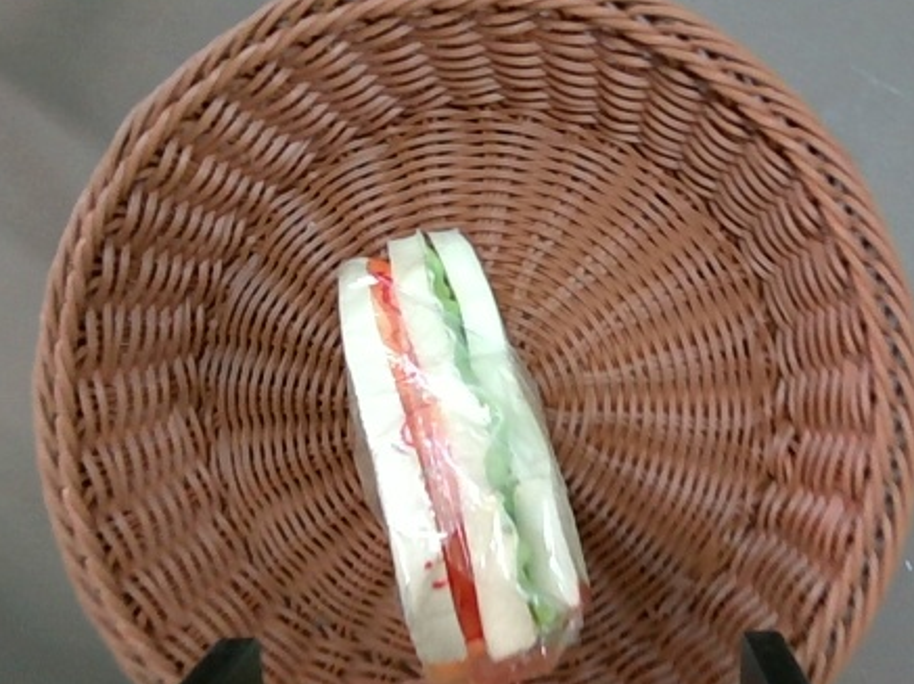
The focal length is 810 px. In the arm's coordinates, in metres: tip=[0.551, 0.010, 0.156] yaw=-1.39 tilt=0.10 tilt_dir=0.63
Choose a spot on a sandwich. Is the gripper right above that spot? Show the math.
Sandwich: at (461, 465)
Where the gripper would land: (517, 532)
Gap right in the picture ≈ -0.017 m
Gap up in the picture ≈ 0.015 m
Picture right, in the arm's axes = (cos(yaw), sin(yaw)) = (cos(-1.39), sin(-1.39)) = (0.180, -0.984)
Picture up, in the arm's axes = (-sin(yaw), cos(yaw)) = (0.984, 0.180)
Move = gap right · picture right + gap up · picture up = -0.017 · (0.180, -0.984) + 0.015 · (0.984, 0.180) = (0.012, 0.019) m
Target = tip + move = (0.551, 0.010) + (0.012, 0.019) = (0.563, 0.029) m
Length of the move = √(0.012² + 0.019²) = 0.022 m
Lined up (within 0.02 m)? 0.022 ≥ 0.02, so no
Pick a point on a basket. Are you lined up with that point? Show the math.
Basket: at (760, 254)
Where the gripper would land: (517, 532)
Gap right in the picture ≈ 0.082 m
Gap up in the picture ≈ 0.076 m
Picture right, in the arm's axes = (cos(yaw), sin(yaw)) = (cos(-1.39), sin(-1.39)) = (0.180, -0.984)
Picture up, in the arm's axes = (-sin(yaw), cos(yaw)) = (0.984, 0.180)
Move = gap right · picture right + gap up · picture up = 0.082 · (0.180, -0.984) + 0.076 · (0.984, 0.180) = (0.090, -0.067) m
Target = tip + move = (0.551, 0.010) + (0.090, -0.067) = (0.641, -0.057) m
Length of the move = √(0.090² + (-0.067)²) = 0.112 m
Lined up (within 0.02 m)? 0.112 ≥ 0.02, so no
